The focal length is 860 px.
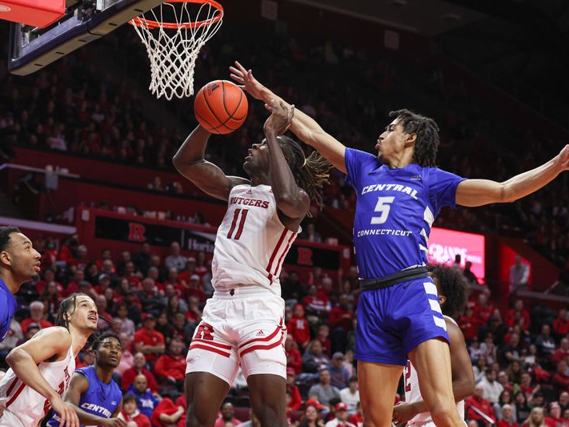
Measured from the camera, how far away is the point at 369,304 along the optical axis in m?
4.90

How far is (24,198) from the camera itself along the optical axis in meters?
17.3

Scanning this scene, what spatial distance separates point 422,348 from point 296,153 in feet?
5.48

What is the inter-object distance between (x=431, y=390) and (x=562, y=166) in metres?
1.39

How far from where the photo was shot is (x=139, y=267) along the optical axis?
15.9 metres

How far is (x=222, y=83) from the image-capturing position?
5667 mm

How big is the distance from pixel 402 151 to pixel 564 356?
14.4 m

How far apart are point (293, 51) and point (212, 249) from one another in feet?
37.0

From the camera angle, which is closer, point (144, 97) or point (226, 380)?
point (226, 380)

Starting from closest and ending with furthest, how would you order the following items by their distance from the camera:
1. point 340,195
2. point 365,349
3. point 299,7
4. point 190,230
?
point 365,349
point 190,230
point 340,195
point 299,7

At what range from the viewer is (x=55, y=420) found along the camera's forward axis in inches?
248

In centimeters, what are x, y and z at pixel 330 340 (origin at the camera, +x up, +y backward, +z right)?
(-237, -1597, 85)

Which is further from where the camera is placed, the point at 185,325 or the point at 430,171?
the point at 185,325

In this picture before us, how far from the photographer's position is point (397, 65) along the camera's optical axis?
30.1 meters

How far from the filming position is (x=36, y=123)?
1866 cm

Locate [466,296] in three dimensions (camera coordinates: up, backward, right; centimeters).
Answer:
(-60, -624, 133)

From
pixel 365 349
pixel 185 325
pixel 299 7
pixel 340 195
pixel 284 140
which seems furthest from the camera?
pixel 299 7

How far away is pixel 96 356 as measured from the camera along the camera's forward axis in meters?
7.28

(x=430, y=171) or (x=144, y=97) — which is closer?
(x=430, y=171)

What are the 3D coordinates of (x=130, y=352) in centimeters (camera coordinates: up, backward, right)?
(-208, -1279, -230)

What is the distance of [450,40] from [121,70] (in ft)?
44.0

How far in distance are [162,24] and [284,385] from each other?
389 cm

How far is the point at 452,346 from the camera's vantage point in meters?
5.64
